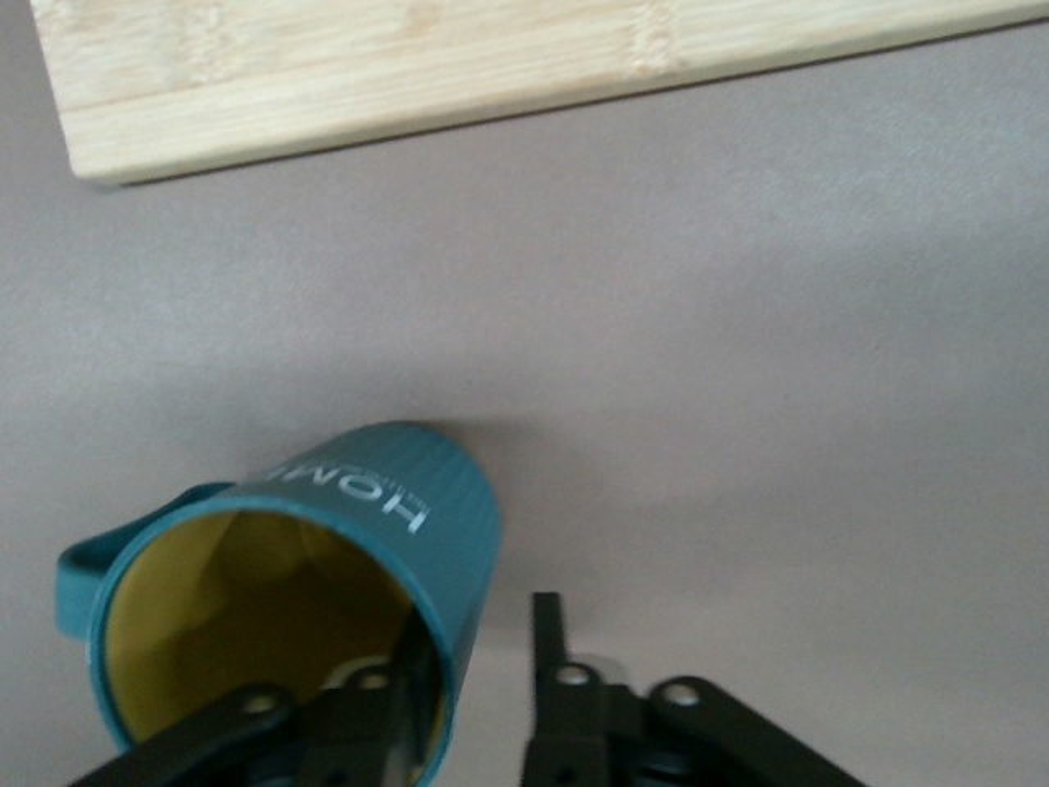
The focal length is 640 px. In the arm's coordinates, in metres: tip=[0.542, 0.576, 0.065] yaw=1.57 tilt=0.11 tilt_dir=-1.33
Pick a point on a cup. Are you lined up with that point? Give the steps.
Cup: pixel (312, 574)
Going straight down, the gripper lands at: (486, 627)
Gap right in the picture: about -0.067 m
Gap up in the picture: about -0.007 m, ignoring height (the point only appears above the landing spot because of the viewpoint)
Picture right, in the arm's axes = (cos(yaw), sin(yaw)) = (cos(1.57), sin(1.57)) = (0.001, 1.000)
Picture up, in the arm's axes = (-sin(yaw), cos(yaw)) = (-1.000, 0.001)
Move = gap right * picture right + gap up * picture up = -0.067 * (0.001, 1.000) + (-0.007) * (-1.000, 0.001) = (0.007, -0.067) m
Target = tip + move = (0.542, 0.576) + (0.007, -0.067) = (0.549, 0.509) m
Length of the move = sqrt(0.007^2 + (-0.067)^2) = 0.067 m
Lined up (within 0.02 m)? 0.067 >= 0.02, so no
